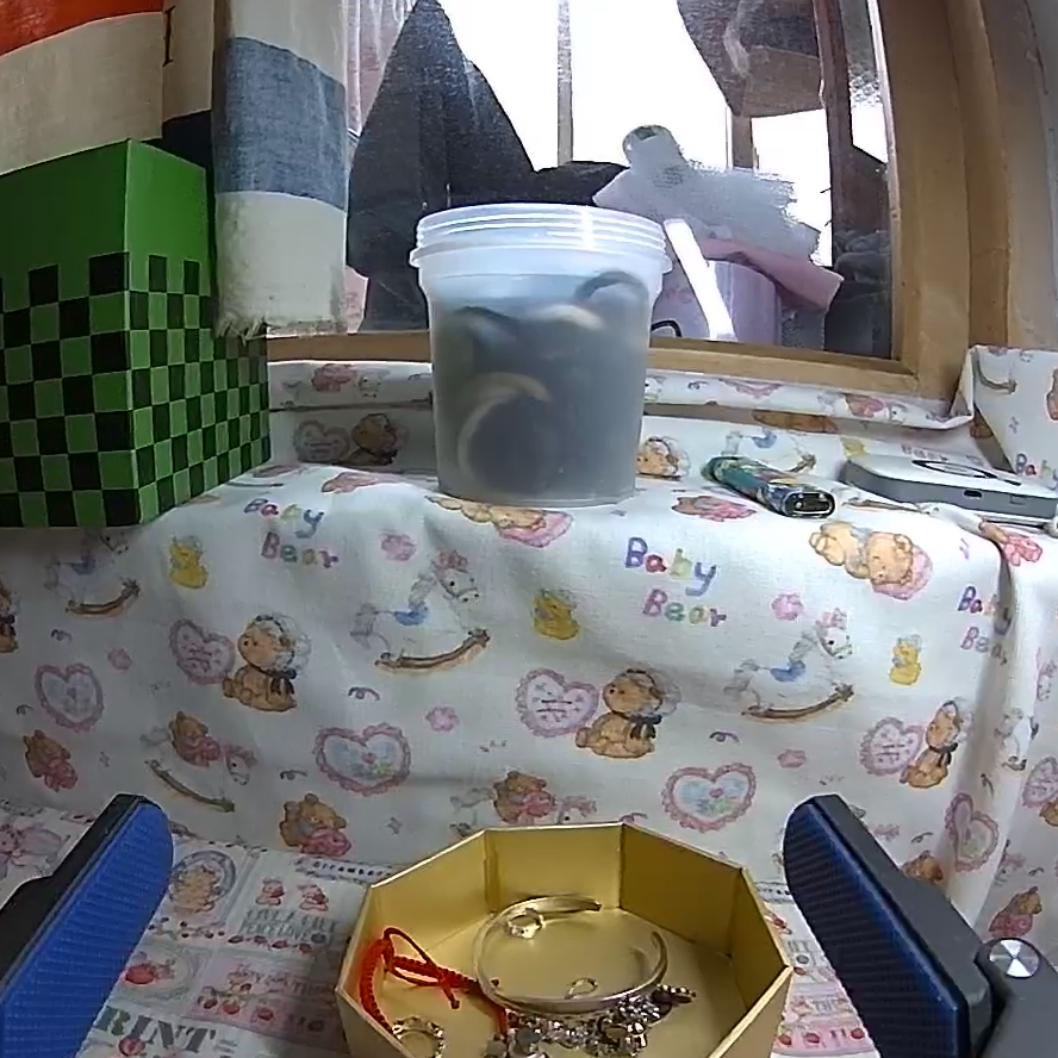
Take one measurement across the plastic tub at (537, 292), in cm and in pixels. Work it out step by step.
Real size: about 7.7 cm
Edges: (431, 355), (646, 355)
Size in the image = 646 - 431 = 215 px
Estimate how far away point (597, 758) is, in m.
0.261
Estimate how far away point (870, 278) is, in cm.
39.1
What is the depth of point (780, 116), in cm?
42.4
